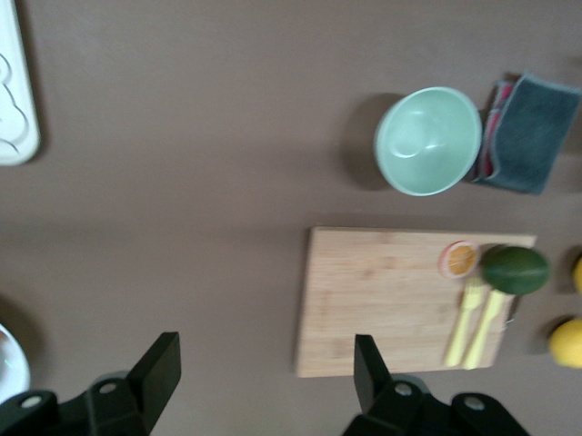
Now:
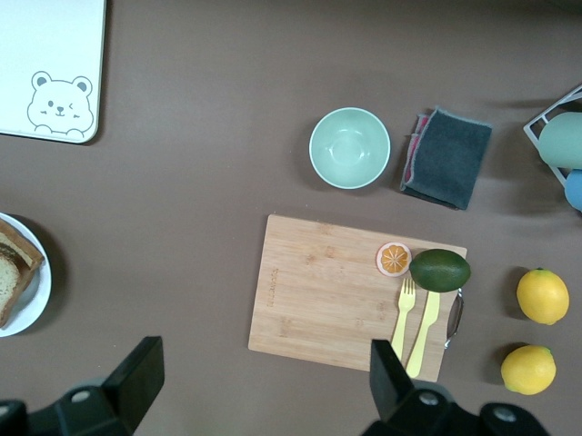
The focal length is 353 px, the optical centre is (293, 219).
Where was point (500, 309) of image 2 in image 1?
[553, 287]
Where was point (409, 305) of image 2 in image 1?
[473, 304]
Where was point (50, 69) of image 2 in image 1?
out of view
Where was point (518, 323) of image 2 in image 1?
[568, 298]
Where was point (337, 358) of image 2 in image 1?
[395, 366]
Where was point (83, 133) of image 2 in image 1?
[14, 145]
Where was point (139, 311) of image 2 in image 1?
hidden
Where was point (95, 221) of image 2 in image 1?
[69, 267]
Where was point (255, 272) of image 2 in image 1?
[299, 295]
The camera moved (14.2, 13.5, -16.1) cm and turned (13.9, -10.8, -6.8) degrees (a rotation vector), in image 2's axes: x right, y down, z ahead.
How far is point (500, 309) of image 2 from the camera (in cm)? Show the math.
Match in image 1: (553, 287)
Lens distortion: small
Corrected for the turn = (553, 287) rotated by (-13.9, 10.8, 6.8) degrees = (692, 452)
Shift in x = 692 - 500 = 192 px
Pixels from centre = 692 - 293 = 399 px
Depth = (focal length × move right - pixels from centre × move ahead) / shift = (353 × 14.2 - 399 × (-16.1)) / 192 = (5012.6 - (-6423.9)) / 192 = 11436.5 / 192 = 59.6 cm
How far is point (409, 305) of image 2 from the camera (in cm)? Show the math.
Match in image 1: (473, 304)
Lens distortion: small
Corrected for the turn = (473, 304) rotated by (-13.9, 10.8, 6.8) degrees = (574, 453)
Shift in x = 574 - 409 = 165 px
Pixels from centre = 574 - 293 = 281 px
Depth = (focal length × move right - pixels from centre × move ahead) / shift = (353 × 14.2 - 281 × (-16.1)) / 165 = (5012.6 - (-4524.1)) / 165 = 9536.7 / 165 = 57.8 cm
